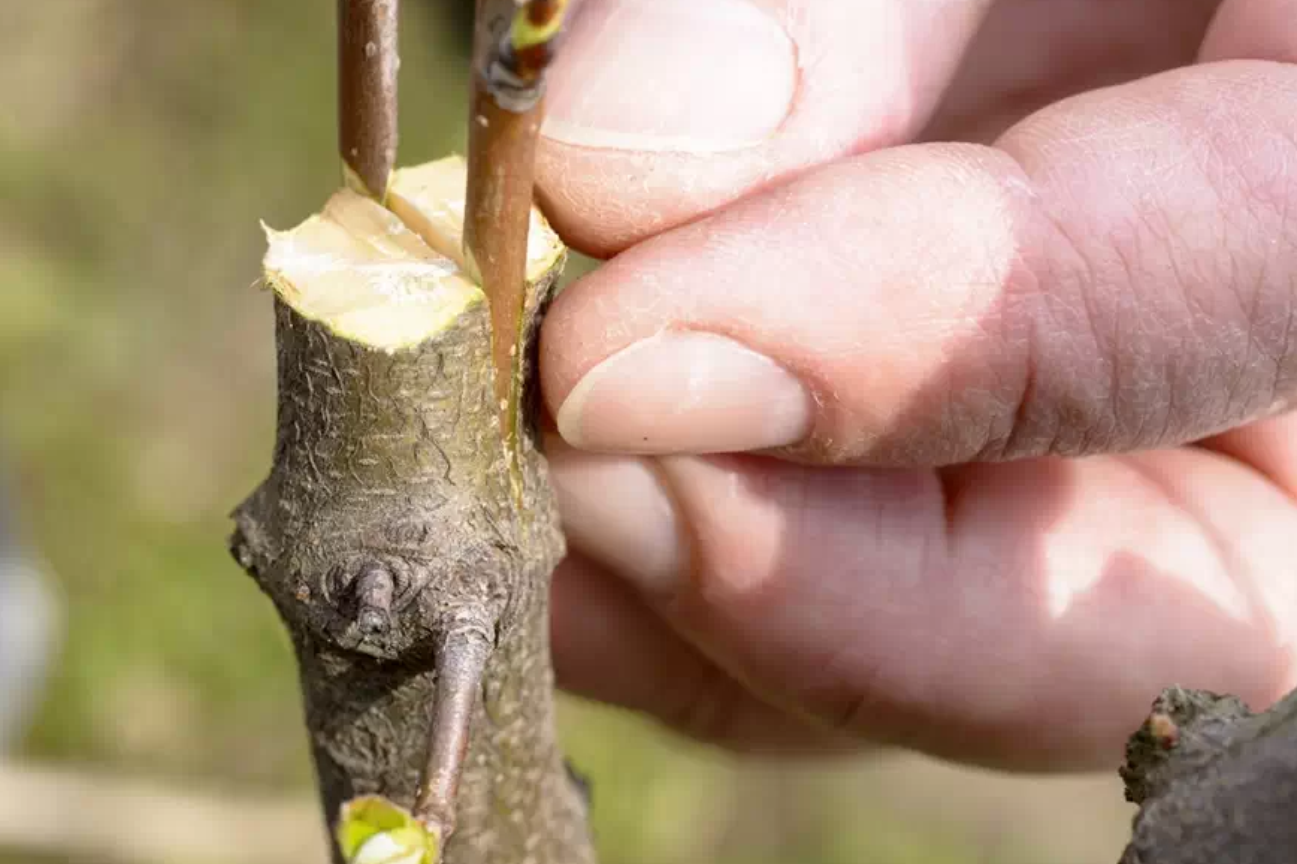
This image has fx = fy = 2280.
What's the camera depth reading for the cut end of branch at pixel (392, 257)? Give it in inches. Round it.
Maybe 5 in.
